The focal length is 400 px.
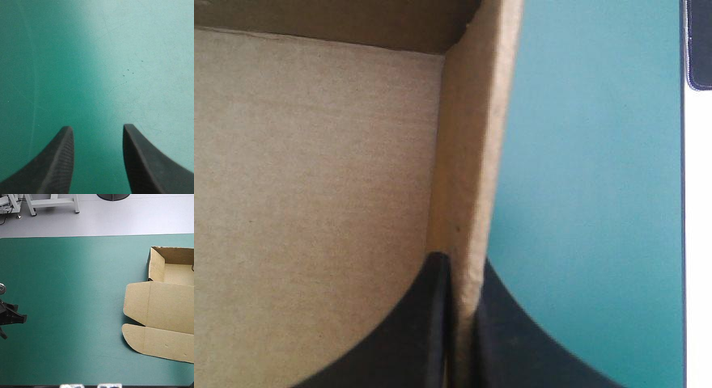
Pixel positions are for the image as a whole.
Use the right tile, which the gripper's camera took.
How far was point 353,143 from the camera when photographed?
17.2cm

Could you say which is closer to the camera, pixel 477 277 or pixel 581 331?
pixel 477 277

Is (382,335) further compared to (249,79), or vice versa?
(249,79)

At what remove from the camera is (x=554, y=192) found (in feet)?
0.666

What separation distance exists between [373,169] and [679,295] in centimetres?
16.9

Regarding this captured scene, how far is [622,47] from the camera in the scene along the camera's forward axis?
203 millimetres

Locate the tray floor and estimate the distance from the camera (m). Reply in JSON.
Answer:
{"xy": [316, 161], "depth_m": 0.172}

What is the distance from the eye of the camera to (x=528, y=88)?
20.1cm

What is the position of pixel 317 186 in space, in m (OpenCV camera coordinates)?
(-0.058, 0.005, 0.173)

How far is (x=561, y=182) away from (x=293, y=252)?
0.431ft

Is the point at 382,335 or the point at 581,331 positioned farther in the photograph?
the point at 581,331

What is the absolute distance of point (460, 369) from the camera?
9.1 cm

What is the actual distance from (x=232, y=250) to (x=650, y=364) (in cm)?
21.1

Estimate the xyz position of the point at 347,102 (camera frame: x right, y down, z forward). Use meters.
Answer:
(-0.045, -0.031, 0.171)

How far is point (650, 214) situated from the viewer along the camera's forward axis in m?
0.207

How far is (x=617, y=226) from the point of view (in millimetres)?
206

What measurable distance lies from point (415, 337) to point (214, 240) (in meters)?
0.137

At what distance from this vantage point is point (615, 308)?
207 mm
